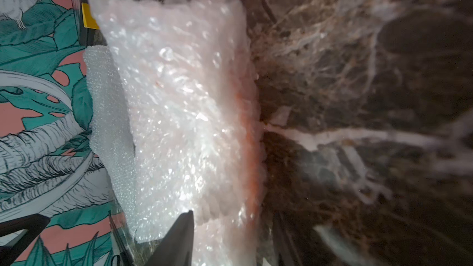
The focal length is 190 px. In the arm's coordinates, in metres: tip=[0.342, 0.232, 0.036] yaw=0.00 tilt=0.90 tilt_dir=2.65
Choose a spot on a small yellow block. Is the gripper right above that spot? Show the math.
Small yellow block: at (88, 24)
Spot straight below the gripper: (239, 217)
Gap right in the picture ~ -0.379 m
Gap up in the picture ~ 0.187 m
Picture right, in the arm's axes = (cos(yaw), sin(yaw)) = (cos(0.00), sin(0.00)) = (1.000, 0.000)
Picture up, in the arm's axes = (-sin(yaw), cos(yaw)) = (0.000, 1.000)
Move = gap right * picture right + gap up * picture up = -0.379 * (1.000, 0.000) + 0.187 * (0.000, 1.000) = (-0.379, 0.187) m
Goal = tip + move = (0.342, 0.232) + (-0.379, 0.187) = (-0.037, 0.419) m
Distance to move = sqrt((-0.379)**2 + 0.187**2) = 0.423 m
Lined up (within 0.02 m)? 0.423 >= 0.02, so no
